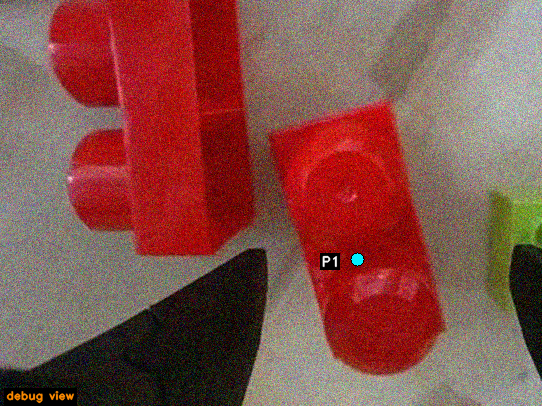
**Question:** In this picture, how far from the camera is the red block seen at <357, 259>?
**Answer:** 11.4 cm

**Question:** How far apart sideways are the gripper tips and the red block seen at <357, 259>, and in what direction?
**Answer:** 0.7 cm to the left

